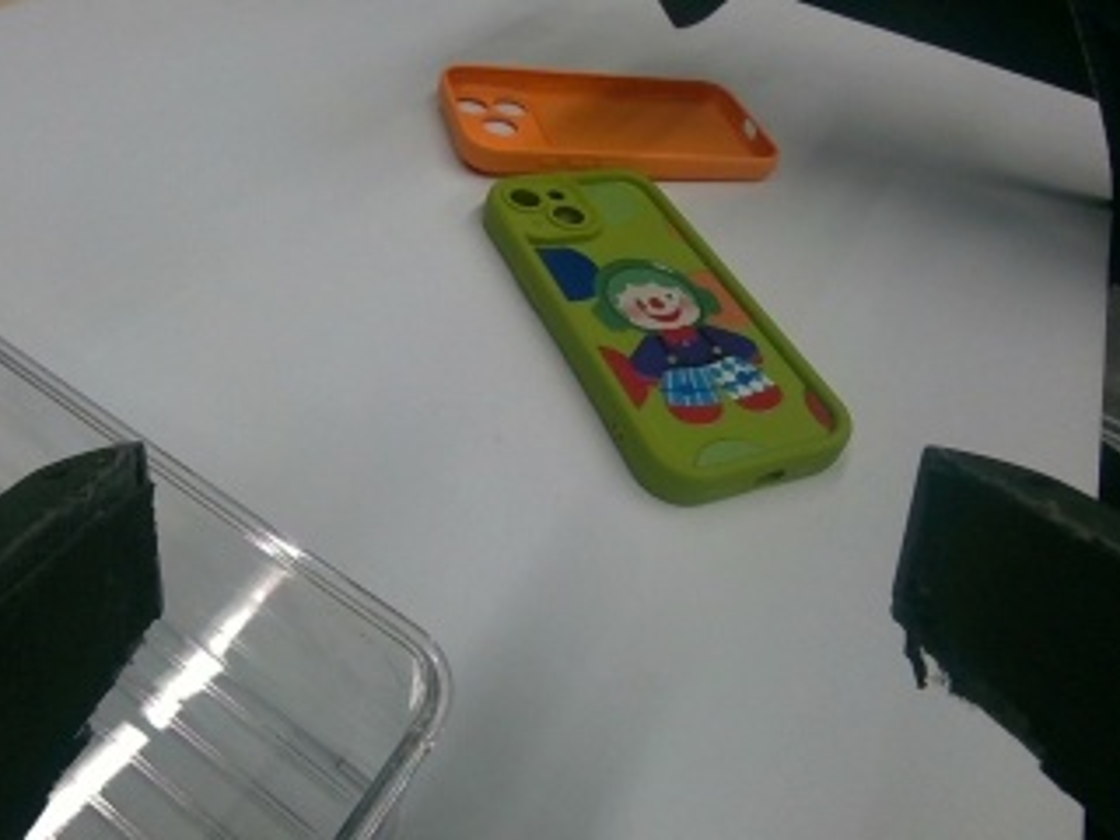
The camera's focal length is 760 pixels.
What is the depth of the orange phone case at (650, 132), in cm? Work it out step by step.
True size ≈ 15.8 cm
Edge pixels: (443, 117), (772, 141)
Apparent size = √((772 - 443)² + (141 - 117)²) = 330 px
Depth = focal length · true size / apparent size = 760 · 15.8 / 330 = 36.4 cm
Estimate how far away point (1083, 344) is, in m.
0.308
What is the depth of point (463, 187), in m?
0.313
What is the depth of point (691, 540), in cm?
21.9
